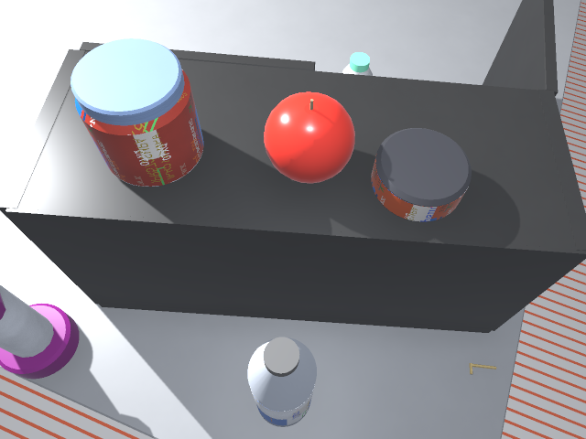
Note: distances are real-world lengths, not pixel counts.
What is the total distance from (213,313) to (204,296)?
0.193 feet

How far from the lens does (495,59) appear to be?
2.502ft

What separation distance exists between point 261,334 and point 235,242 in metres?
0.21

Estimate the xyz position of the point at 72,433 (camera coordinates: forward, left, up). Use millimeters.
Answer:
(1149, 510, -498)

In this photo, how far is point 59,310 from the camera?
0.59 meters

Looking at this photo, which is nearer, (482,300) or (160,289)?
(482,300)

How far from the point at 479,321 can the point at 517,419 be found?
2.509 feet

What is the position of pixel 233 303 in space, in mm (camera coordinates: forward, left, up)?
(582, 71, -101)

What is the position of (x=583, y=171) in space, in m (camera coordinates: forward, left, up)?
(1.538, -0.974, 0.161)

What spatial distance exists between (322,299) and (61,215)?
0.922ft

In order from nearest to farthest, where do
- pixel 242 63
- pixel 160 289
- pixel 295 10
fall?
pixel 242 63 → pixel 160 289 → pixel 295 10

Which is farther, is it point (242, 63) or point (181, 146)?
point (242, 63)

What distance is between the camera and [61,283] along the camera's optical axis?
0.65 meters

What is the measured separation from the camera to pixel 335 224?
41.8 centimetres

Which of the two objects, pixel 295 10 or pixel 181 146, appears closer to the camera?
pixel 181 146

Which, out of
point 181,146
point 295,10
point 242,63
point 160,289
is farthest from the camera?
point 295,10

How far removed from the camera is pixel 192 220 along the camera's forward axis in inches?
16.50

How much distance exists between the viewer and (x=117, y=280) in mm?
544

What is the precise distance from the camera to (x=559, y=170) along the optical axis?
0.45 meters

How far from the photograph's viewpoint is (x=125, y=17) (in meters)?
0.91

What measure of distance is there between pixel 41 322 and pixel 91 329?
2.84 inches

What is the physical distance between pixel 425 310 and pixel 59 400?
3.302 feet

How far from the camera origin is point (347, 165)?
450 mm
